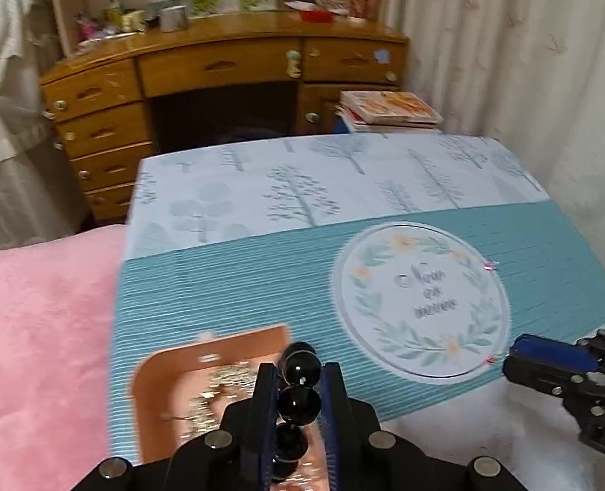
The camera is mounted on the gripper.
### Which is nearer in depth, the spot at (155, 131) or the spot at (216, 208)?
spot at (216, 208)

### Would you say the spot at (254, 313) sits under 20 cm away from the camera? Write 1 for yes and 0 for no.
0

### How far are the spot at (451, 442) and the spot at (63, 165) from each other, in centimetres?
139.7

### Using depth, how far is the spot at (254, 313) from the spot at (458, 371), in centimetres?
20.3

